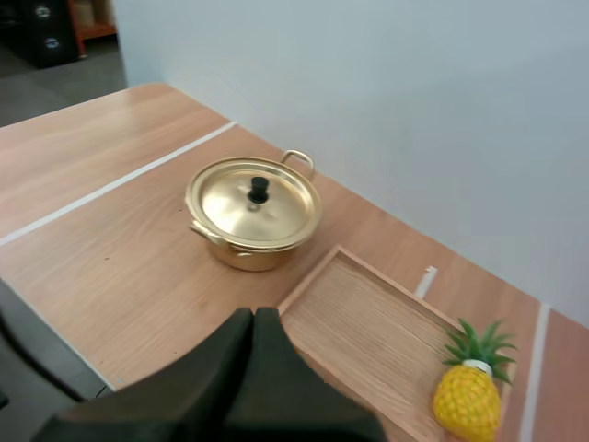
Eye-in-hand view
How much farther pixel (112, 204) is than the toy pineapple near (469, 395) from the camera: 160mm.
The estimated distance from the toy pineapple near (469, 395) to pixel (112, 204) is 494mm.
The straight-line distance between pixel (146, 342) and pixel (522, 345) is 469mm.
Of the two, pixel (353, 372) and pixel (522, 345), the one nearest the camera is pixel (353, 372).
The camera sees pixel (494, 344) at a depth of 387mm.
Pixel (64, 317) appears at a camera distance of 379mm.
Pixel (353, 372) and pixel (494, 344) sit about 157mm from each other.
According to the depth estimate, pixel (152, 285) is 426mm from the camera.
